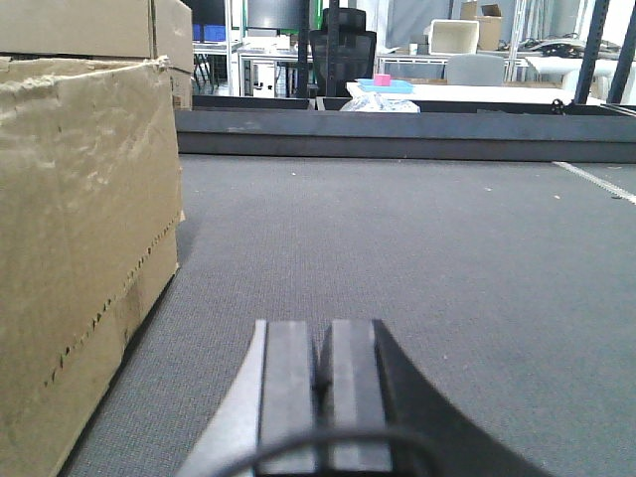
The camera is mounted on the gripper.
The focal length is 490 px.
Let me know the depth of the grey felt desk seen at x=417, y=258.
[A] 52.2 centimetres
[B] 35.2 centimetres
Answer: A
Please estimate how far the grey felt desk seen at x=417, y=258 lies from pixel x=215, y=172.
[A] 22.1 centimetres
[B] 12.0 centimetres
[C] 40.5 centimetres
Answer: C
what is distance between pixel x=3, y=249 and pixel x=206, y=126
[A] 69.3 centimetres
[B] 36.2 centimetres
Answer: A
